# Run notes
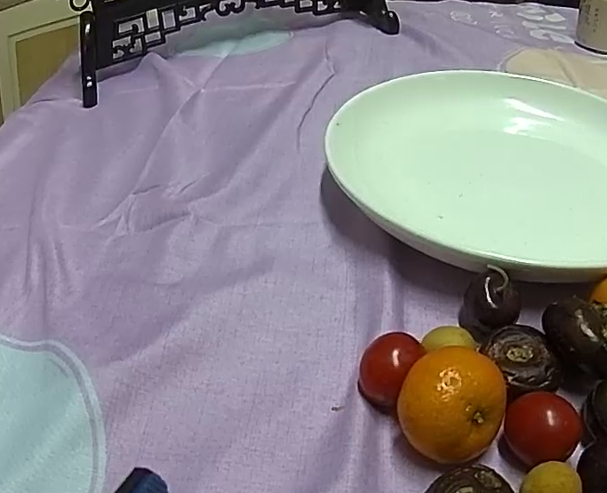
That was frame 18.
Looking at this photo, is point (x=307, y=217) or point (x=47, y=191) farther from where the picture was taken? point (x=47, y=191)
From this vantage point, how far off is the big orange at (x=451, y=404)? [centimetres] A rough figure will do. 18
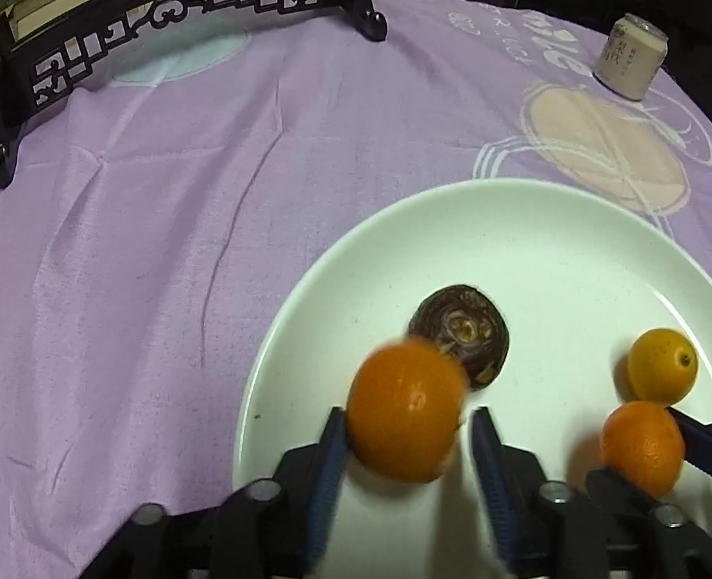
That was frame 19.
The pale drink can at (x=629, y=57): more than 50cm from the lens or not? nope
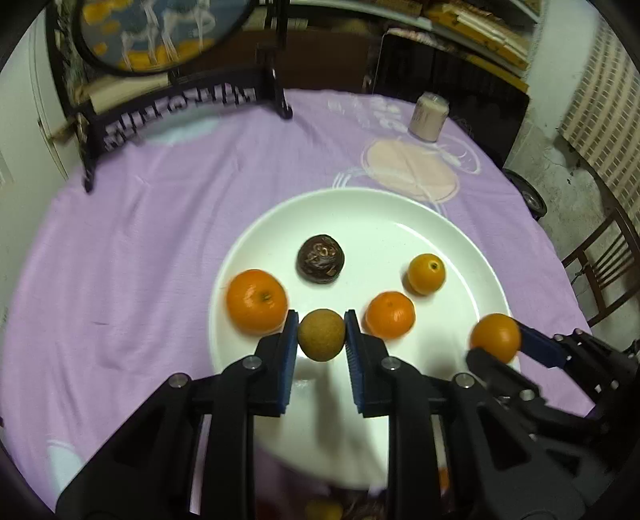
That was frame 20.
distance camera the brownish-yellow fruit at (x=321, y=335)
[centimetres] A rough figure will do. 11
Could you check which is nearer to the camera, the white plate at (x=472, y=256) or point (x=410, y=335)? point (x=410, y=335)
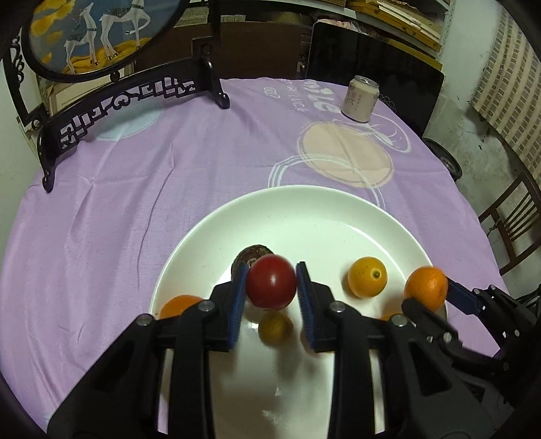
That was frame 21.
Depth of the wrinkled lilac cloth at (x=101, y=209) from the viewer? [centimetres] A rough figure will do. 19
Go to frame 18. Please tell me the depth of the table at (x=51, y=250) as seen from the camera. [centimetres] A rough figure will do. 34
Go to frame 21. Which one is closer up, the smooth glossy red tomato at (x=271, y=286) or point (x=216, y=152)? smooth glossy red tomato at (x=271, y=286)
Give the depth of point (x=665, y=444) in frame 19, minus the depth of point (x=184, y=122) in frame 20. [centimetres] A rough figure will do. -26
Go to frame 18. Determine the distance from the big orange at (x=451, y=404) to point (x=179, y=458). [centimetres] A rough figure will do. 11
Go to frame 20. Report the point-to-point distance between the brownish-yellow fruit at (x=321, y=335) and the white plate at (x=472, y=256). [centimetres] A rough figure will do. 19
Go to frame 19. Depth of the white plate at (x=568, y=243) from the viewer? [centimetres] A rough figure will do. 18
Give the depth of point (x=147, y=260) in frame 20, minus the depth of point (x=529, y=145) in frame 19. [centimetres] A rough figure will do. -5
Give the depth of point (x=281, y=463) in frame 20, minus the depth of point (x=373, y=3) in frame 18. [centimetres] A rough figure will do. -53
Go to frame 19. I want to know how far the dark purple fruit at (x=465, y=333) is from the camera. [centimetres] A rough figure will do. 14
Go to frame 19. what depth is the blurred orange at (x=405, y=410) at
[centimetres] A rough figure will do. 10
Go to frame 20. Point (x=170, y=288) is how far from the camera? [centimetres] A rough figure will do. 19
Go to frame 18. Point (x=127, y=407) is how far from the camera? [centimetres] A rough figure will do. 23
